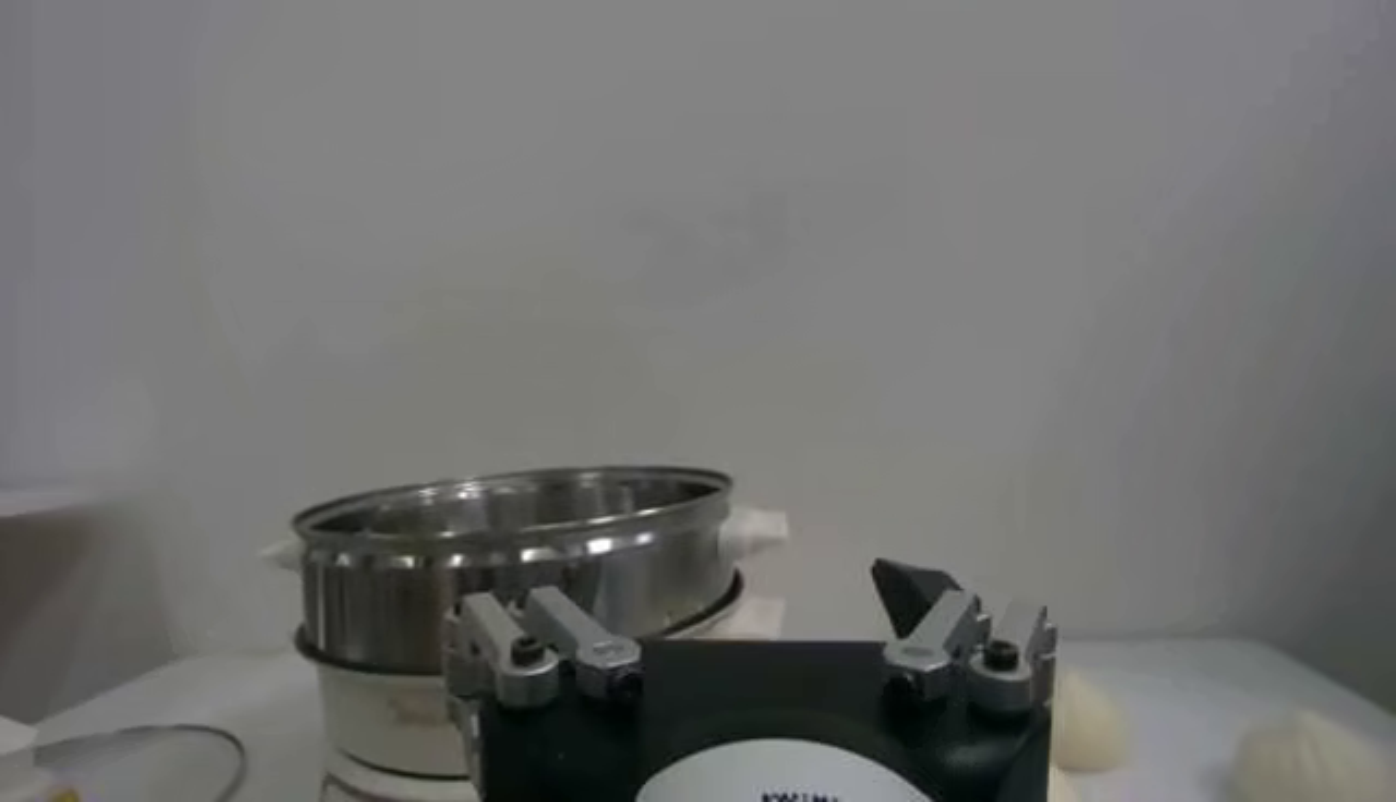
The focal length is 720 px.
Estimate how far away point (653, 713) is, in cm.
14.0
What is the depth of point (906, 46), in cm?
73.4
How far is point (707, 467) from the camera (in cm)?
78.0
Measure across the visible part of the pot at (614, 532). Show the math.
True size ≈ 29.0 cm
Opposite edges: (304, 597), (783, 524)
Size in pixels = √((783 - 304)² + (597 - 524)²) = 485 px
